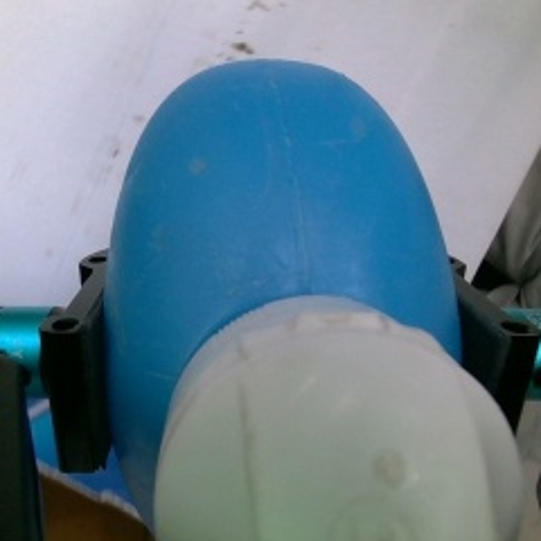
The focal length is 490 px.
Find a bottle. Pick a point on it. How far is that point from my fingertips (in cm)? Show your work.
Where the fingertips would meet: pixel (267, 298), depth ≈ 11.2 cm
Bottle: pixel (276, 271), depth ≈ 8.1 cm
Ahead = object depth - fingertip depth = 8.1 - 11.2 = -3.1 cm
Right of the fingertips ≈ -0.2 cm
Down from the fingertips ≈ -0.6 cm
Total distance = √(ahead² + right² + down²) = √((-3.1)² + (-0.2)² + (-0.6)²) = 3.2 cm
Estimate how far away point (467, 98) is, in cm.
37.0
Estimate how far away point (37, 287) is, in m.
0.38
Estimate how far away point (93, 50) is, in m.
0.37
